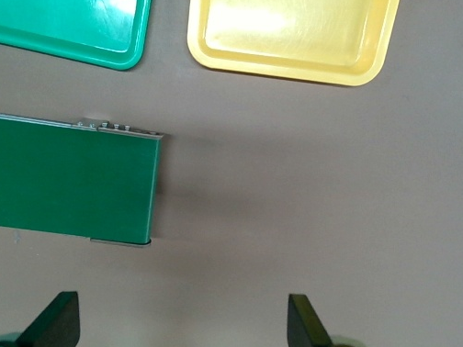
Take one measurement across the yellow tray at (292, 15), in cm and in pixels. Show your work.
True size ≈ 26.5 cm
Edges: (189, 18), (394, 18)
Size in the image = 394 - 189 = 205 px
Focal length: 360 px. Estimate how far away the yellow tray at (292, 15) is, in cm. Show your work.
Distance = focal length × true size / size in the image = 360 × 26.5 / 205 = 46.5 cm
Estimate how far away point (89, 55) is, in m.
0.463
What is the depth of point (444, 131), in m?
0.530
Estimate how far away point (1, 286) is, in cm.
58.7
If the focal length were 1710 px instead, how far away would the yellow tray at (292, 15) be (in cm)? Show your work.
Distance = focal length × true size / size in the image = 1710 × 26.5 / 205 = 221.0 cm
